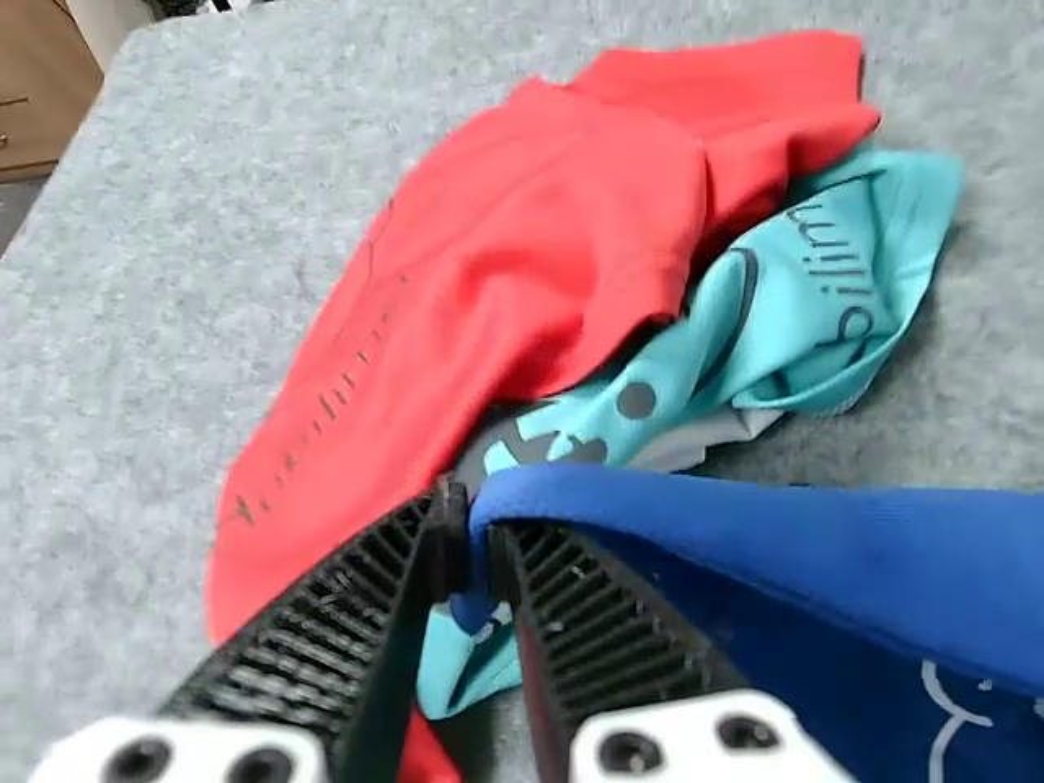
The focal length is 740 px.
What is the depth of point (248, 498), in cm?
22.0
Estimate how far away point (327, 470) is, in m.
0.21
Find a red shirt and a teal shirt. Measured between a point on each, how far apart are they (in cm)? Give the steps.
Red shirt: at (539, 245), depth ≈ 18.9 cm
Teal shirt: at (800, 312), depth ≈ 18.5 cm
Difference across the image ≈ 6.7 cm
Depth difference = 18.9 - 18.5 = 0.4 cm
Distance = √(difference across the image² + depth difference²) = √(6.7² + 0.4²) = 6.7 cm
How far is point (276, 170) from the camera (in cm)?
37.9
